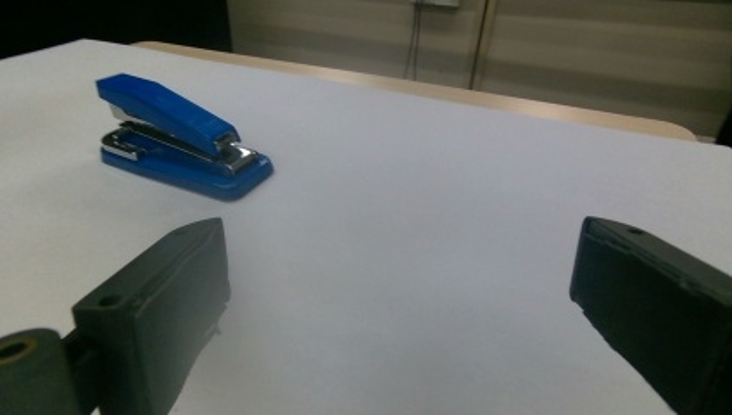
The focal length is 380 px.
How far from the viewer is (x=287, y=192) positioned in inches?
10.08

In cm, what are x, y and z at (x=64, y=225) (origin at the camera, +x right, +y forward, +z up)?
(-18.3, 22.6, -1.1)

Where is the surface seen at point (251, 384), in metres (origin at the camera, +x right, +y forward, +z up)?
(-0.046, 0.151, -0.072)

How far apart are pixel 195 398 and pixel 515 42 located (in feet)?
4.843

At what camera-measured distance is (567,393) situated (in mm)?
149

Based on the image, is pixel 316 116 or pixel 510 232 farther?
pixel 316 116

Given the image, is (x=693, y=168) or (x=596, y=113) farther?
(x=596, y=113)

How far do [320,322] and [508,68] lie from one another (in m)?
1.436

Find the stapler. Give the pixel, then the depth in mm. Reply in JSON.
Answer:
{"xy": [180, 135], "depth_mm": 252}

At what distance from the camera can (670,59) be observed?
1.194m

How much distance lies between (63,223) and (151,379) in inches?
8.79

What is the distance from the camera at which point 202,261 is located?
0.080 meters

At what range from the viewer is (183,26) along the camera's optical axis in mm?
1102

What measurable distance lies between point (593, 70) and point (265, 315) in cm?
148.4

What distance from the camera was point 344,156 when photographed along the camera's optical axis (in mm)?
297

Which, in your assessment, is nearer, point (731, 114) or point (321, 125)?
point (321, 125)

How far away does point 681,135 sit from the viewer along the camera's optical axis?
392mm

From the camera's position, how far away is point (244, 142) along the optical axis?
31.2cm
